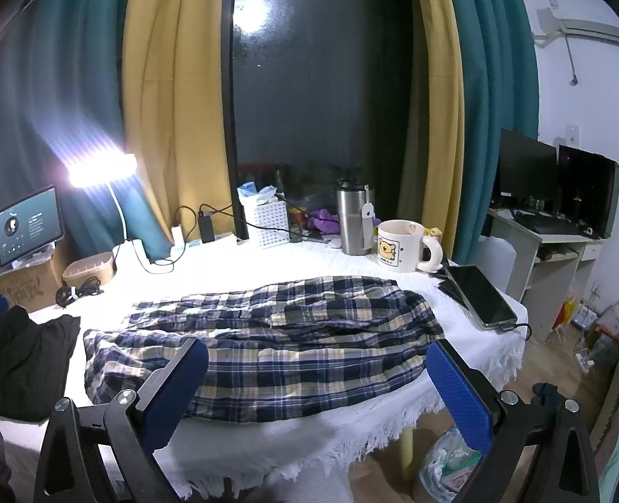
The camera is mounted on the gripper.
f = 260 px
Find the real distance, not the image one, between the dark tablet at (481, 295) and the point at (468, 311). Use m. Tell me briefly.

The dark tablet at (481, 295) and the point at (468, 311) sit about 0.039m from each other.

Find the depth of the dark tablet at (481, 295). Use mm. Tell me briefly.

Looking through the camera, the dark tablet at (481, 295) is about 360mm away.

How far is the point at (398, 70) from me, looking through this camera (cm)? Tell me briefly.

Measured from the camera, the point at (398, 70) is 71.1cm away.

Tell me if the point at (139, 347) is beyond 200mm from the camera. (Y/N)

Y.

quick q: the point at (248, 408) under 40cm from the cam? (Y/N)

Y.

